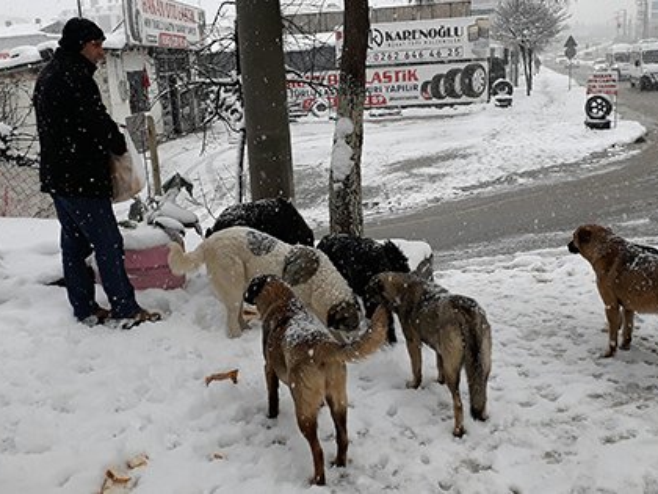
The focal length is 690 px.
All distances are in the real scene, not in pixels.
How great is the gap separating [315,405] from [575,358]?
246 cm

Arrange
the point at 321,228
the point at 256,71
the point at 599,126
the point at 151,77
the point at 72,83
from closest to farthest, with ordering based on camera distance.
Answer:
the point at 72,83 < the point at 256,71 < the point at 321,228 < the point at 599,126 < the point at 151,77

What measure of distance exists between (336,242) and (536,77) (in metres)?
50.2

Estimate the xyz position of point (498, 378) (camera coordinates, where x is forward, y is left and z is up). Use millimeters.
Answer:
(4586, -1137, -880)

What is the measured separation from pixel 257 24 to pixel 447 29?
21531 mm

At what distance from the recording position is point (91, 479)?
10.9 feet

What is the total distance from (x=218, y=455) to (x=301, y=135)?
2150cm

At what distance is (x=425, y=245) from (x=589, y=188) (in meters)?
7.67

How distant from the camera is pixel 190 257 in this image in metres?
4.97

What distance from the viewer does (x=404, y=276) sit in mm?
4488

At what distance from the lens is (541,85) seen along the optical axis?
41687 millimetres

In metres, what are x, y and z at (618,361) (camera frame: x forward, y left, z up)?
(4.85, -2.04, -0.81)

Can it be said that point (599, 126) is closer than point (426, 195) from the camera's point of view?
No

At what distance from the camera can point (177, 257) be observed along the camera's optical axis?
4984mm

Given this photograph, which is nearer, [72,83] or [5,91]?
[72,83]

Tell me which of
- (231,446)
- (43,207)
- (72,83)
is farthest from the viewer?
(43,207)

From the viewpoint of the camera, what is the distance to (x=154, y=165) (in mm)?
8578

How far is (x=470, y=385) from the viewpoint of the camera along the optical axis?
394 cm

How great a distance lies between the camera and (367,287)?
4.64 metres

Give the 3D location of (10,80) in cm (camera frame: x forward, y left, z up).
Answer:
(1708, 794, 414)

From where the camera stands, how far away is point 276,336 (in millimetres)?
3668

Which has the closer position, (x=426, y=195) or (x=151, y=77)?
(x=426, y=195)

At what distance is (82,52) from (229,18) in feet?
18.4
